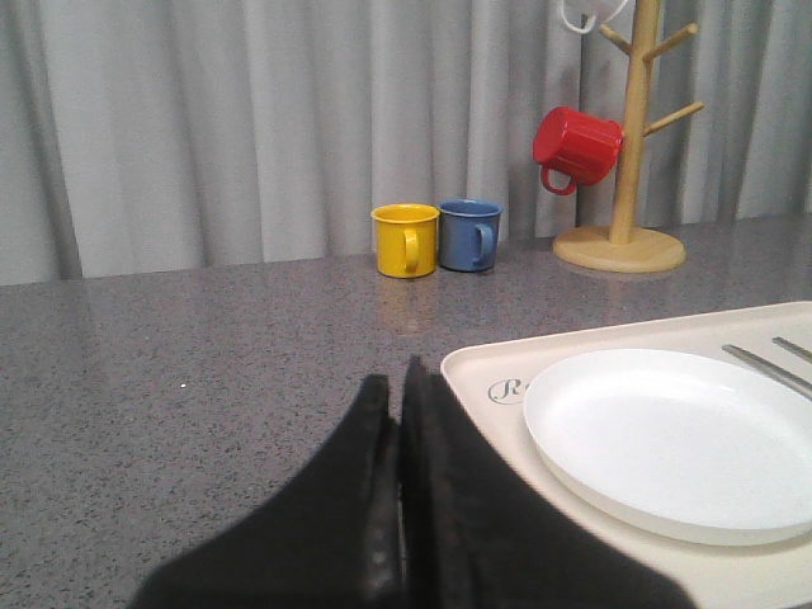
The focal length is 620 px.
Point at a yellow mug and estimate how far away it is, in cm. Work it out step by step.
Pixel: (404, 225)
Opposite edges: (377, 240), (435, 240)
Apparent size = 435 − 377 = 58 px
Actual size ≈ 6.5 cm
Distance from the camera = focal length × actual size / apparent size = 620 × 6.5 / 58 = 69.5 cm
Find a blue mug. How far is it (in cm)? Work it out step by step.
Pixel: (470, 221)
Opposite edges: (439, 234), (497, 234)
Apparent size = 497 − 439 = 58 px
Actual size ≈ 6.8 cm
Distance from the camera = focal length × actual size / apparent size = 620 × 6.8 / 58 = 72.7 cm
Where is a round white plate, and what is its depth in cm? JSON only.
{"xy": [689, 447], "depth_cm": 39.1}
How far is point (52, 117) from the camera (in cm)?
66.2
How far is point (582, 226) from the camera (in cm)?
85.0
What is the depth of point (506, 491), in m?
0.077
